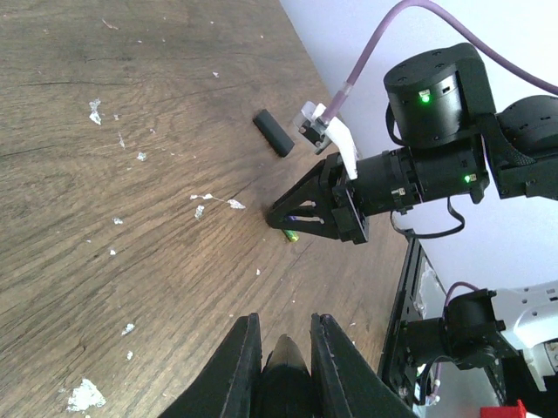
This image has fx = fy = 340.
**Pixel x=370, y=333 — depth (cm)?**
about 47.2 centimetres

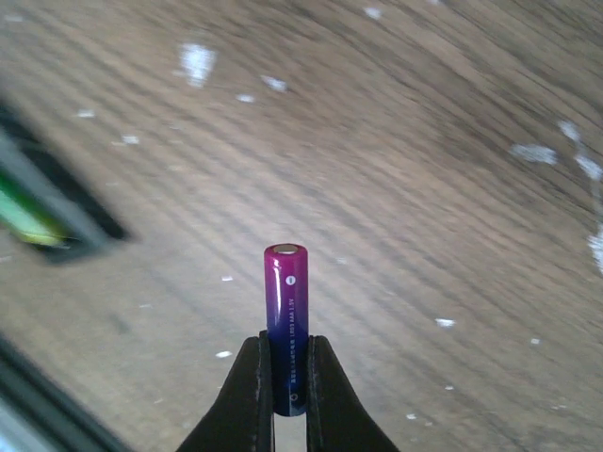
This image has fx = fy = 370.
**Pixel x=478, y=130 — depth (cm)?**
about 15.4 centimetres

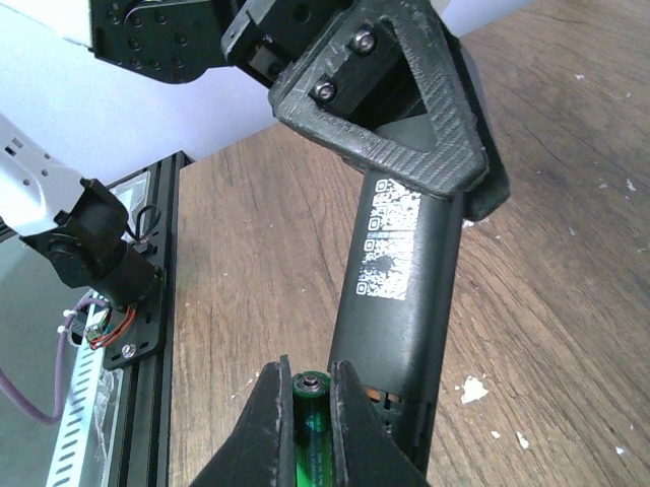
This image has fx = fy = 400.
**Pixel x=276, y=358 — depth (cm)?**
about 36.4 centimetres

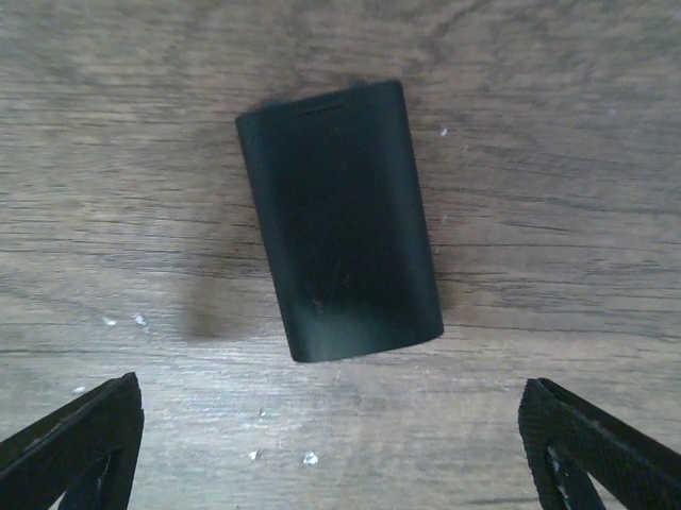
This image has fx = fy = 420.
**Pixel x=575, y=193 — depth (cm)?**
about 10.1 centimetres

